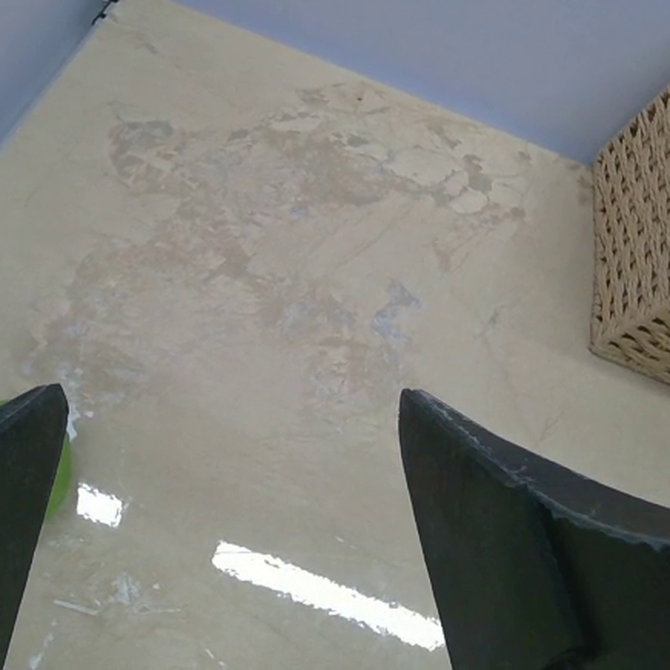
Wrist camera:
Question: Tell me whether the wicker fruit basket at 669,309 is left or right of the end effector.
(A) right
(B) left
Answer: (A)

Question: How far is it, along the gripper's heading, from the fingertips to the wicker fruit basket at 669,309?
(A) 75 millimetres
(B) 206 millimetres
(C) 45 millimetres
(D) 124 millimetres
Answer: (B)

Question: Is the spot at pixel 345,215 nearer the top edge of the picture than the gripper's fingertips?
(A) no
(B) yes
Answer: (B)

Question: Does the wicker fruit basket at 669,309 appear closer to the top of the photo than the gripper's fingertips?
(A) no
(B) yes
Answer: (B)

